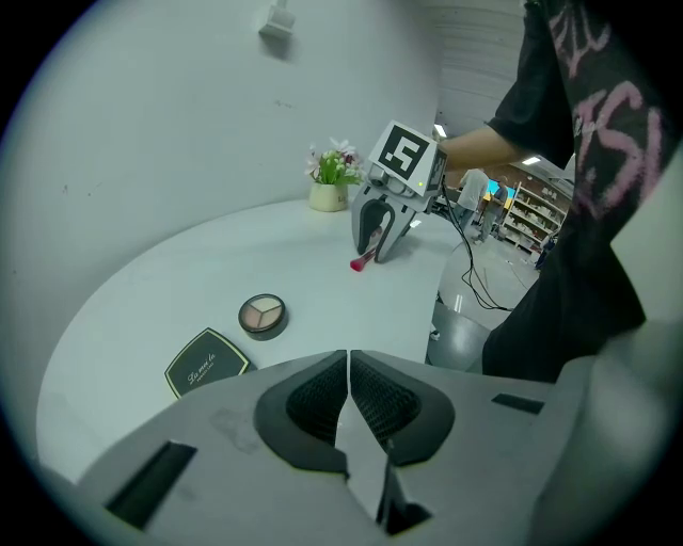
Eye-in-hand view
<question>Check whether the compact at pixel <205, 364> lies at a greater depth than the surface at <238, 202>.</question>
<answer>No.</answer>
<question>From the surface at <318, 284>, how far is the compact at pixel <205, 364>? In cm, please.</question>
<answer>They're about 15.7 centimeters apart.</answer>
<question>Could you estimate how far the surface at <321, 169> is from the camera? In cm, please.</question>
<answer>It's 37.2 centimeters away.</answer>
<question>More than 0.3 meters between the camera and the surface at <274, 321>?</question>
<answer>No.</answer>
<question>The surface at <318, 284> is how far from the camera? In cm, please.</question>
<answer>Approximately 21.8 centimeters.</answer>
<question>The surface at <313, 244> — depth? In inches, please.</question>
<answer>Somewhere near 11.8 inches.</answer>
